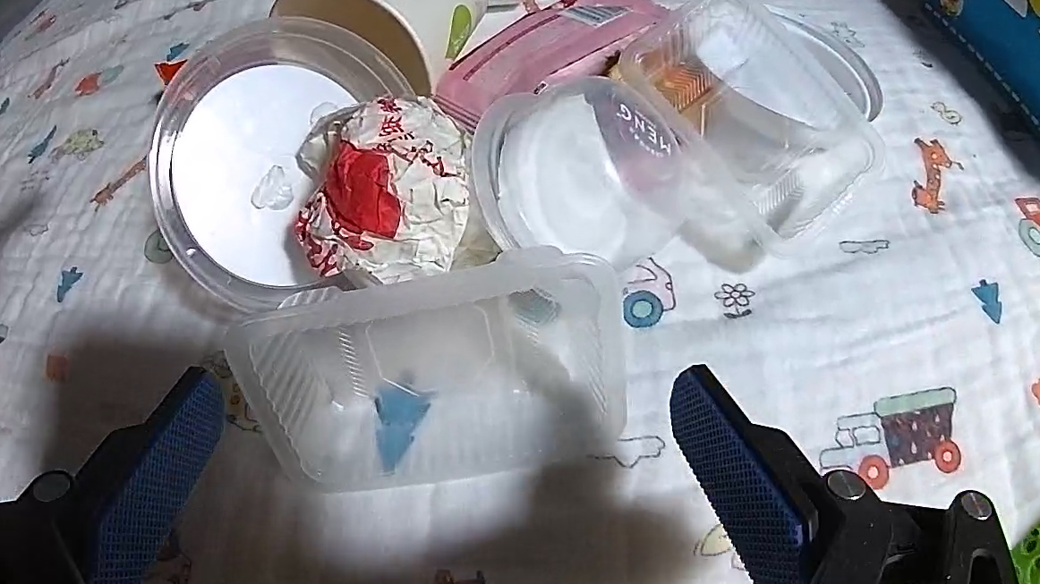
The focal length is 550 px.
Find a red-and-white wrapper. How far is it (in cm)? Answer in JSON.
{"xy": [386, 211], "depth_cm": 13.8}
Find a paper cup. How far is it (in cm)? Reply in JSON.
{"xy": [415, 2], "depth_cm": 19.3}
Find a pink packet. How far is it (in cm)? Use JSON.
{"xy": [569, 38], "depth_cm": 22.3}
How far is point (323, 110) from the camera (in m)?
0.180
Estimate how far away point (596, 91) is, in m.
0.164
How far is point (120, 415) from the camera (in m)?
0.163
